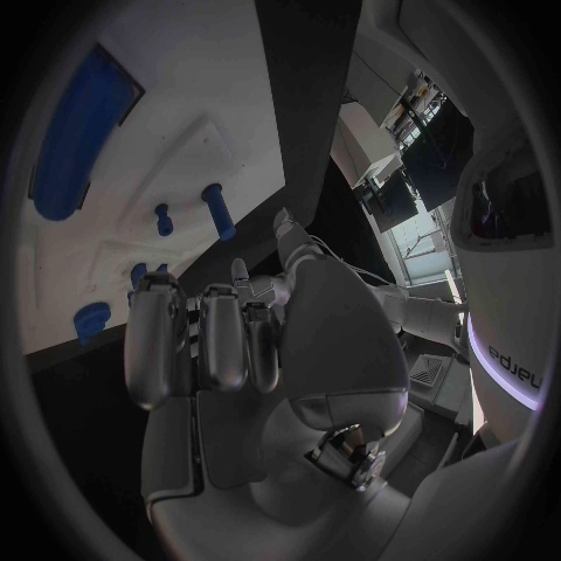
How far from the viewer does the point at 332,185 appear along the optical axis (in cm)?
131.4

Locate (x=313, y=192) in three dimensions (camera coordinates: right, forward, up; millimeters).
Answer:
(95, 377, 182)

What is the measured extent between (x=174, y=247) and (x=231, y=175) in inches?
4.53

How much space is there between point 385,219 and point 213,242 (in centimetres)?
178.5

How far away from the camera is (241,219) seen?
0.271 m

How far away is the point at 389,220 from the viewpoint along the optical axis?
135.8cm

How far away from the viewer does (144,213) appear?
113 mm

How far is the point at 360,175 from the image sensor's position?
49.90 inches

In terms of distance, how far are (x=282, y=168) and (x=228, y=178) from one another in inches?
3.71

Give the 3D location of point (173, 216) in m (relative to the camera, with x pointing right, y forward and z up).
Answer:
(-0.115, 0.148, 0.056)

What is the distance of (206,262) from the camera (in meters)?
0.334

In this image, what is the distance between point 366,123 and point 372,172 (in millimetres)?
410

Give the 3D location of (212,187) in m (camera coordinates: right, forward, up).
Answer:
(-0.067, 0.144, 0.077)

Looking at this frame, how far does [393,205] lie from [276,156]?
1.634 m

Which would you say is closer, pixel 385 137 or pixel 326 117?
pixel 326 117

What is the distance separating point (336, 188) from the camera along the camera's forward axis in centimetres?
131.3

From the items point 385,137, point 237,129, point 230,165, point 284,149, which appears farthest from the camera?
point 385,137

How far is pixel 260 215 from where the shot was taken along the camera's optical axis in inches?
12.33

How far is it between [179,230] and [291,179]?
19.9 cm

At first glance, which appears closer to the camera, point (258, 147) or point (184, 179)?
point (184, 179)

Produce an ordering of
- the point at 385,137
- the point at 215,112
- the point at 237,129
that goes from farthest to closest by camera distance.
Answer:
the point at 385,137 > the point at 237,129 > the point at 215,112

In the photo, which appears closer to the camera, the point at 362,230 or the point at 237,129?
the point at 237,129

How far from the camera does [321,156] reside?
0.246 meters
